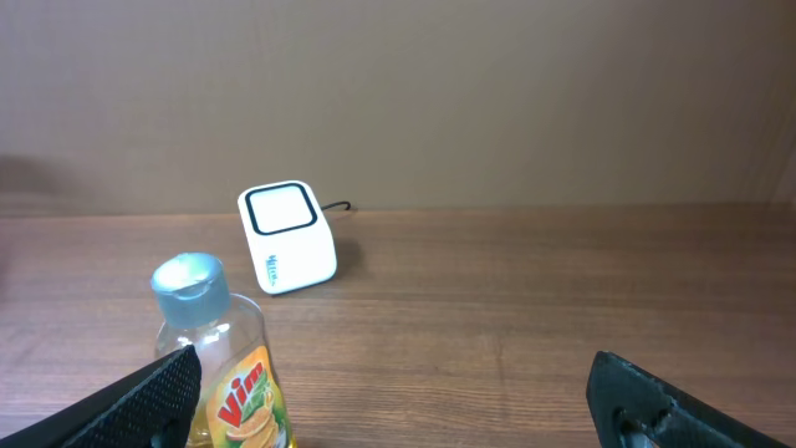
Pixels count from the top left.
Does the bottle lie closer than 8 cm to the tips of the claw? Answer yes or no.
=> no
